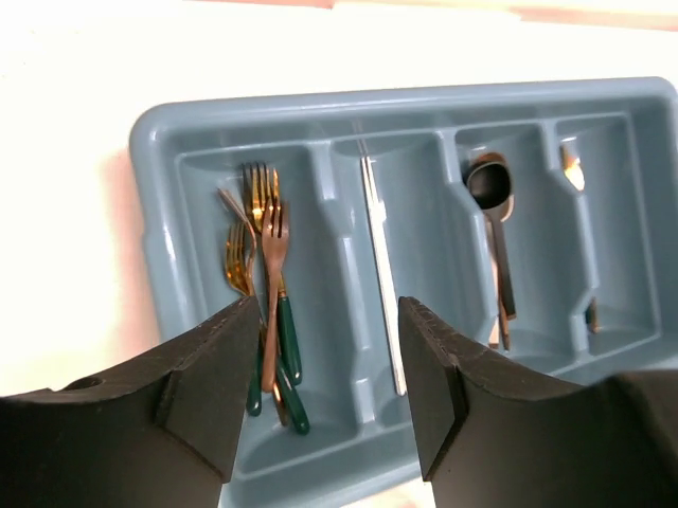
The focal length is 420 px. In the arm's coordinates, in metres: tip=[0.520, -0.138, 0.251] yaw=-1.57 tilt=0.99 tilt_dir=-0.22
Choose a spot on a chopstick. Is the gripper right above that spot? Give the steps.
Chopstick: pixel (380, 266)
Going straight down, the gripper lands at: (253, 294)
Error right in the image ≈ 0.117 m
Error up in the image ≈ 0.025 m
Image right, in the arm's axes = (cos(yaw), sin(yaw)) = (cos(-1.57), sin(-1.57)) = (0.001, -1.000)
Image up, in the arm's axes = (-sin(yaw), cos(yaw)) = (1.000, 0.001)
Move = error right · image right + error up · image up = 0.117 · (0.001, -1.000) + 0.025 · (1.000, 0.001) = (0.025, -0.117) m
New position = tip + move = (0.520, -0.138) + (0.025, -0.117) = (0.545, -0.255) m
Length of the move = √(0.025² + (-0.117)²) = 0.120 m
Lined up (within 0.02 m)? 0.120 ≥ 0.02, so no
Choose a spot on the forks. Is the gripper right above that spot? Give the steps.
Forks: pixel (270, 255)
Going straight down, the gripper lands at: (253, 294)
Error right in the image ≈ 0.012 m
Error up in the image ≈ 0.033 m
Image right, in the arm's axes = (cos(yaw), sin(yaw)) = (cos(-1.57), sin(-1.57)) = (0.001, -1.000)
Image up, in the arm's axes = (-sin(yaw), cos(yaw)) = (1.000, 0.001)
Move = error right · image right + error up · image up = 0.012 · (0.001, -1.000) + 0.033 · (1.000, 0.001) = (0.033, -0.012) m
New position = tip + move = (0.520, -0.138) + (0.033, -0.012) = (0.553, -0.150) m
Length of the move = √(0.033² + (-0.012)²) = 0.035 m
Lined up (within 0.02 m)? 0.035 ≥ 0.02, so no
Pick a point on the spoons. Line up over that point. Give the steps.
Spoons: pixel (493, 212)
Going straight down, the gripper lands at: (253, 294)
Error right in the image ≈ 0.221 m
Error up in the image ≈ 0.077 m
Image right, in the arm's axes = (cos(yaw), sin(yaw)) = (cos(-1.57), sin(-1.57)) = (0.001, -1.000)
Image up, in the arm's axes = (-sin(yaw), cos(yaw)) = (1.000, 0.001)
Move = error right · image right + error up · image up = 0.221 · (0.001, -1.000) + 0.077 · (1.000, 0.001) = (0.077, -0.221) m
New position = tip + move = (0.520, -0.138) + (0.077, -0.221) = (0.597, -0.359) m
Length of the move = √(0.077² + (-0.221)²) = 0.234 m
Lined up to begin with (within 0.02 m)? 0.234 ≥ 0.02, so no
